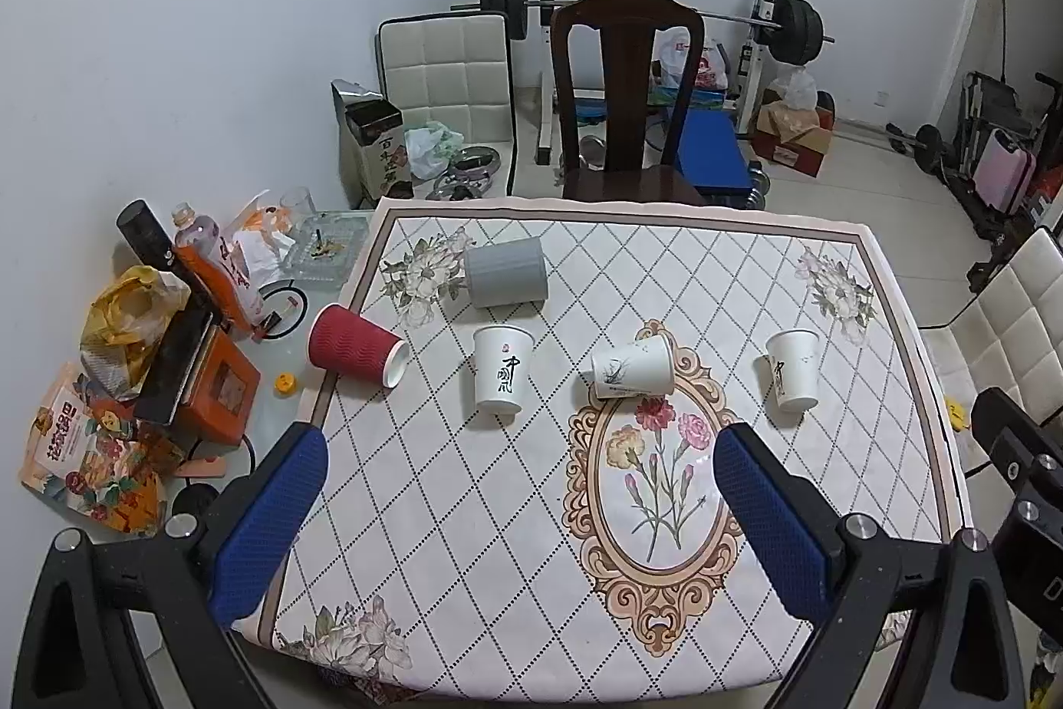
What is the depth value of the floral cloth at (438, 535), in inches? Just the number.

17.5

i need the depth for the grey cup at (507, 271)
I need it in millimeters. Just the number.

586

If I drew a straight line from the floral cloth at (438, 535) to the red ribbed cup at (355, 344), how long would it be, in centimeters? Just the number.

23.9

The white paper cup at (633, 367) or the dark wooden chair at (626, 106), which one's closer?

white paper cup

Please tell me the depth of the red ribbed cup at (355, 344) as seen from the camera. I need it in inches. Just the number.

20.8

